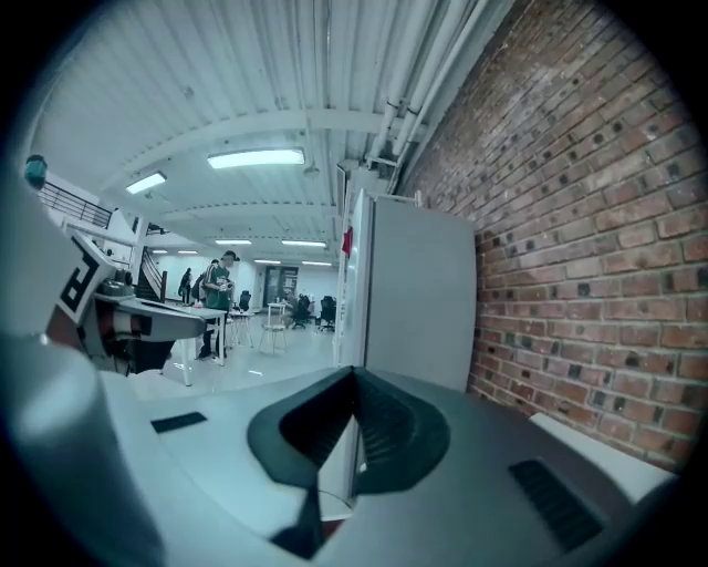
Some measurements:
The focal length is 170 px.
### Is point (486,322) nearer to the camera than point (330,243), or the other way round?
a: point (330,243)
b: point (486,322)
b: point (486,322)

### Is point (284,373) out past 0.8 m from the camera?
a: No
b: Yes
b: Yes

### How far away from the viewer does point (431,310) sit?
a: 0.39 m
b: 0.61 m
b: 0.61 m

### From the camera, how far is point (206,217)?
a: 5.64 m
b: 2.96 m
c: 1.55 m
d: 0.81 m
b: 2.96 m

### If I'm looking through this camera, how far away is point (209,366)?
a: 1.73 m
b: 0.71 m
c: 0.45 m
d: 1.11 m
a: 1.73 m

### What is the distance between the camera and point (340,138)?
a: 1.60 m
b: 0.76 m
a: 1.60 m

